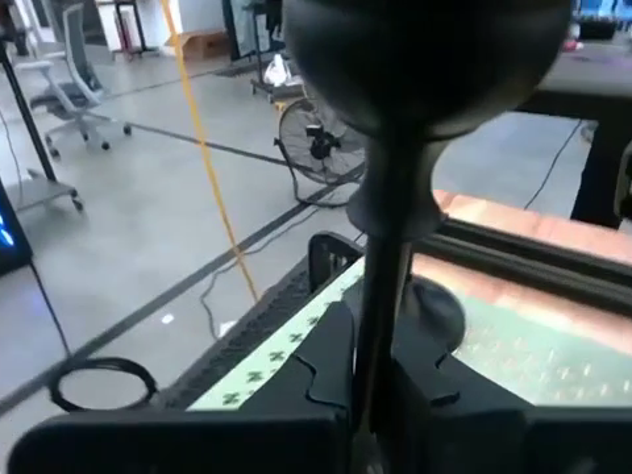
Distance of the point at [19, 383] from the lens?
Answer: ~56.6 in.
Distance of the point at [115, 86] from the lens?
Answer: ~189.5 in.
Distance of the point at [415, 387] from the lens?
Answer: ~2.5 in.
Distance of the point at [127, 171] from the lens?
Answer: ~118.1 in.
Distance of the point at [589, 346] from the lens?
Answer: ~15.3 in.
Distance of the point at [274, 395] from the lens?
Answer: ~2.4 in.
